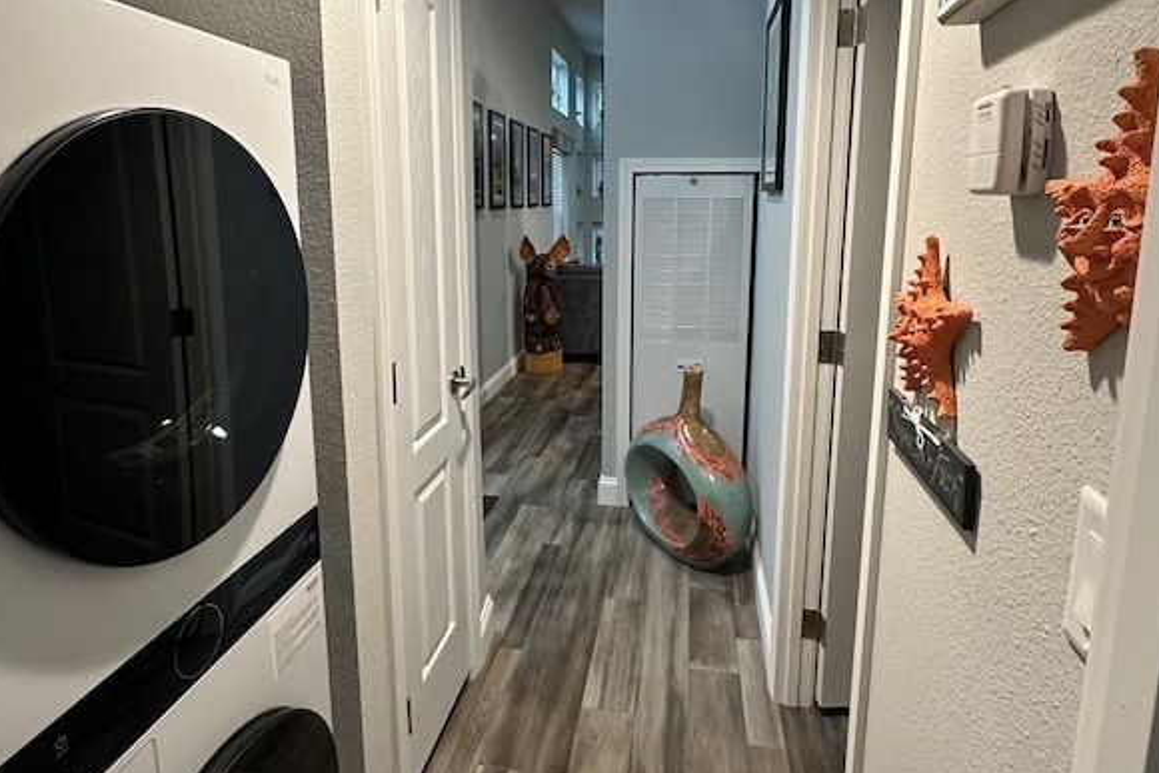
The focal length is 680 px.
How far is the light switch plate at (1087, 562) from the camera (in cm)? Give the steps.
Opposite edges: (1096, 490), (1074, 652)
Actual span ≈ 12.8 cm
Span in pixels = √((1096 − 1074)² + (652 − 490)²) = 163 px
Distance from the camera = focal length × actual span ÷ span in pixels = 680 × 12.8 ÷ 163 = 53.4 cm
